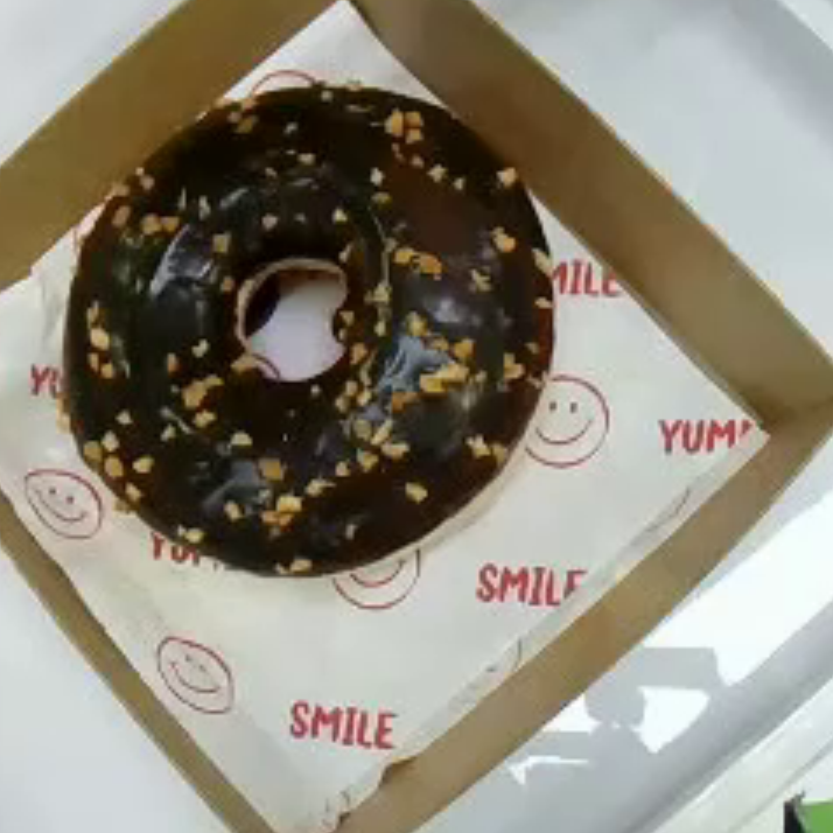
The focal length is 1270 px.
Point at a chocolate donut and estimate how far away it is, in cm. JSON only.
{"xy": [327, 474], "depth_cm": 21.2}
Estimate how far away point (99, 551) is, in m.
0.251
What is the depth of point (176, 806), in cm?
24.4
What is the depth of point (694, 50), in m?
0.247
